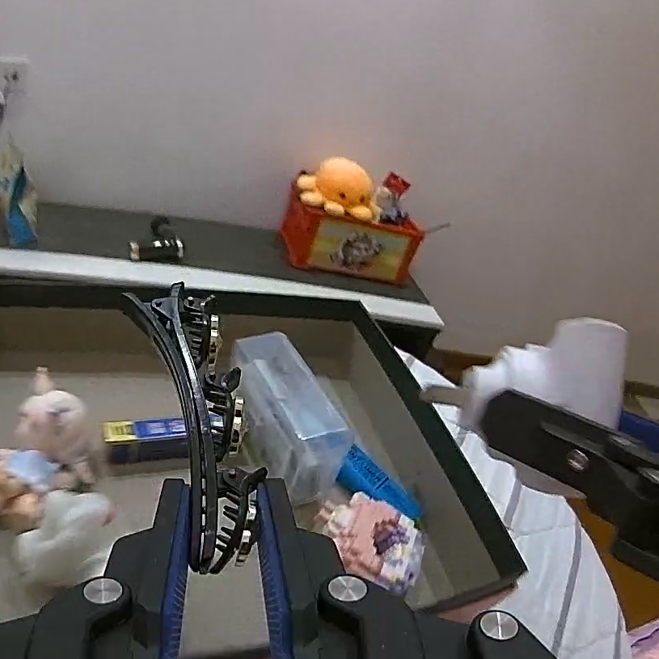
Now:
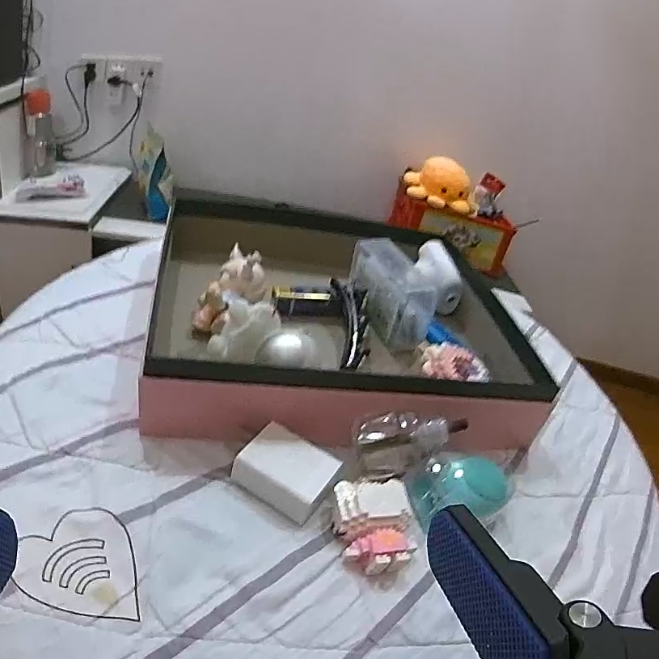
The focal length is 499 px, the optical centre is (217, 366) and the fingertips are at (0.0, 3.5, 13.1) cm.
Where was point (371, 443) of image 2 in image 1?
out of view
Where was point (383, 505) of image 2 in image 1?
out of view
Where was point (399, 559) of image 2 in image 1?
out of view
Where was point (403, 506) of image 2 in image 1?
out of view
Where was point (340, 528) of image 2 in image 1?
out of view
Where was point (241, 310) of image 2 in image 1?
[48, 510]
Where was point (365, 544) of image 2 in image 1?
out of view
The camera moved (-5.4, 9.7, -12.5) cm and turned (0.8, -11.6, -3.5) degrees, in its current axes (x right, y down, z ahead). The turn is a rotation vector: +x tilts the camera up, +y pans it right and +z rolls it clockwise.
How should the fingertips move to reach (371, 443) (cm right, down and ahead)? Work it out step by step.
Same point in image 1: out of view, so can't triangulate
Estimated depth ≈ 27.8 cm
Right of the camera ≈ 8.9 cm
Down from the camera ≈ 4.5 cm
From the fingertips = (right, down, depth) - fingertips = (8.9, 4.5, 27.8) - (0.0, 3.5, 13.1) = (8.9, 1.0, 14.7) cm
Between the fingers? no
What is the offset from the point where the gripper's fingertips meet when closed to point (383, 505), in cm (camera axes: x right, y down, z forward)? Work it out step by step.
Same point in image 1: out of view, so can't triangulate
Estimated depth ≈ 24.6 cm
Right of the camera ≈ 8.7 cm
Down from the camera ≈ 7.4 cm
From the fingertips = (right, down, depth) - fingertips = (8.7, 7.4, 24.6) - (0.0, 3.5, 13.1) = (8.7, 3.9, 11.5) cm
Between the fingers? no
